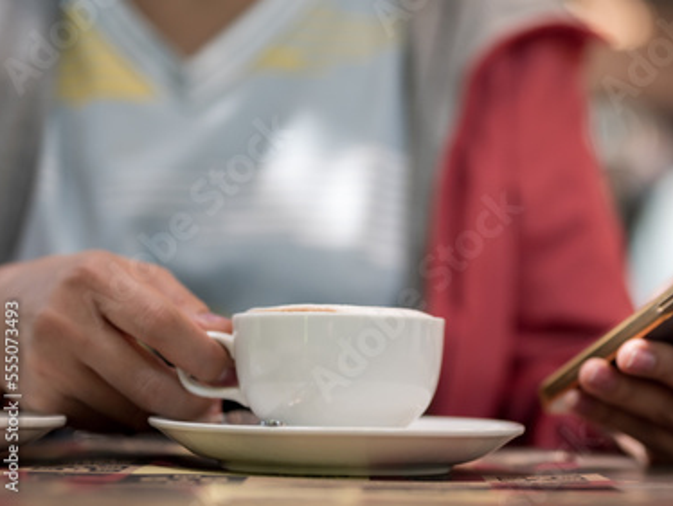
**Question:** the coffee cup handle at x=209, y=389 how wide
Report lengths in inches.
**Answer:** 1.1 inches

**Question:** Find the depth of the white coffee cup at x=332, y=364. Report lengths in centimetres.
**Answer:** 59.2 centimetres

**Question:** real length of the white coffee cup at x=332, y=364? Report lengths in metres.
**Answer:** 0.109 metres

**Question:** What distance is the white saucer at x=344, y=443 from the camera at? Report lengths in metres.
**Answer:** 0.561 metres

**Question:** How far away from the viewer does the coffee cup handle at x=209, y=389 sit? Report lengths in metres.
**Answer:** 0.628 metres

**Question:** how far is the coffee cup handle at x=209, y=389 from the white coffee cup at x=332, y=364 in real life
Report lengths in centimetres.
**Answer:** 6.8 centimetres

